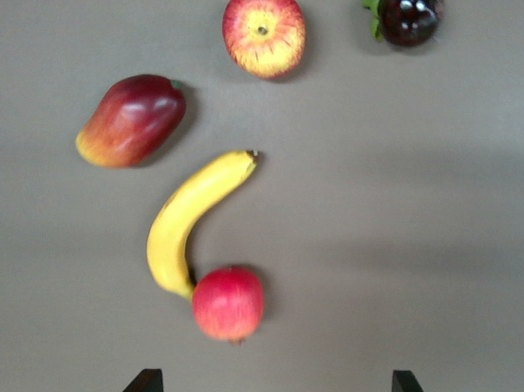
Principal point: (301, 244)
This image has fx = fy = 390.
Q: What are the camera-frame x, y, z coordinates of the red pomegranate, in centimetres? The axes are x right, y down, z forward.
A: -7.4, 6.1, 39.8
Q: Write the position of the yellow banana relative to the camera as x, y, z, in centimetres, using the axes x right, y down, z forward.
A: -11.8, -2.4, 40.8
